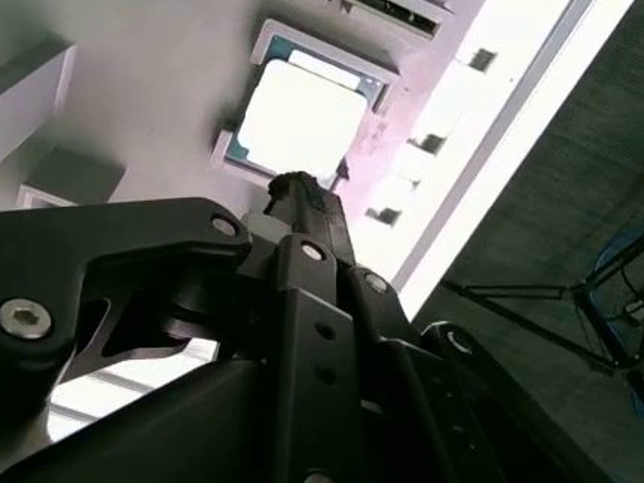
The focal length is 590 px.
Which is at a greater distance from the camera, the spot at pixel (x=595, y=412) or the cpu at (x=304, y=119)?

the spot at pixel (x=595, y=412)

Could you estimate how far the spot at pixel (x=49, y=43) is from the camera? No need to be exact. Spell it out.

twenty-three centimetres

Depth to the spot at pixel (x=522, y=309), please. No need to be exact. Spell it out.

one hundred thirty-one centimetres

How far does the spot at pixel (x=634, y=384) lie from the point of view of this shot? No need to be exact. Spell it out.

ninety-nine centimetres

